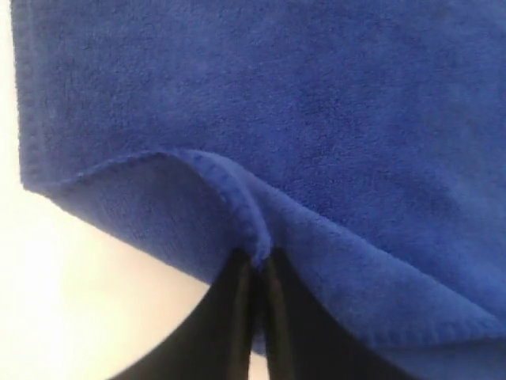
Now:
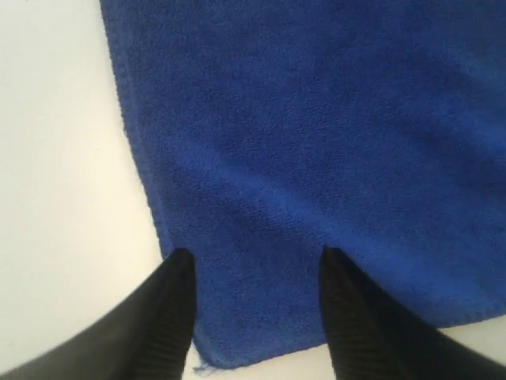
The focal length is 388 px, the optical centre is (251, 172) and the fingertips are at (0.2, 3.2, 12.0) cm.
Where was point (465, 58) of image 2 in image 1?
[452, 181]
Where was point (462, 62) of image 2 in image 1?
[450, 185]
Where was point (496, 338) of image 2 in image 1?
out of view
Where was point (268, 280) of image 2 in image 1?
out of view
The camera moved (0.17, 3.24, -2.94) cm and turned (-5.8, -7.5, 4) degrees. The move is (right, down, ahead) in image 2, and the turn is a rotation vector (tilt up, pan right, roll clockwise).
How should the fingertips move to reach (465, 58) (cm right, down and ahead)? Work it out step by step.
Match in image 1: (452, 181)
Lens distortion: small
With the camera's turn undone = (452, 181) rotated by (5.8, 7.5, -4) degrees = (521, 124)
Disparity in y = 124 − 58 = 66 px
Pixels from centre = 124 − 172 = -48 px
Depth = (focal length × move down − pixels from centre × move ahead) / disparity = (388 × 3.24 − (-48) × (-2.94)) / 66 = (1257.12 − 141.12) / 66 = 1116 / 66 = 16.9 cm
Right of the camera ≈ 9.1 cm
Down from the camera ≈ -4.9 cm
From the fingertips = (right, down, depth) − fingertips = (9.1, -4.9, 16.9) − (0.2, 3.2, 12.0) = (8.9, -8.1, 4.9) cm
Would the fingertips close on that exact spot? no
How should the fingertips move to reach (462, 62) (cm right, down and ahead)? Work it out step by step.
Match in image 1: (450, 185)
Lens distortion: small
With the camera's turn undone = (450, 185) rotated by (5.8, 7.5, -4) degrees = (519, 128)
Disparity in y = 128 − 62 = 66 px
Pixels from centre = 128 − 172 = -44 px
Depth = (focal length × move down − pixels from centre × move ahead) / disparity = (388 × 3.24 − (-44) × (-2.94)) / 66 = (1257.12 − 129.36) / 66 = 1127.76 / 66 = 17.1 cm
Right of the camera = (x − centre x) × depth / focal length = (462 − 251) × 17.1 / 388 = 9.3 cm
Down from the camera = (y − centre y) × depth / focal length = (62 − 172) × 17.1 / 388 = -4.8 cm
From the fingertips = (right, down, depth) − fingertips = (9.3, -4.8, 17.1) − (0.2, 3.2, 12.0) = (9.1, -8.0, 5.1) cm
Would the fingertips close on that exact spot? no
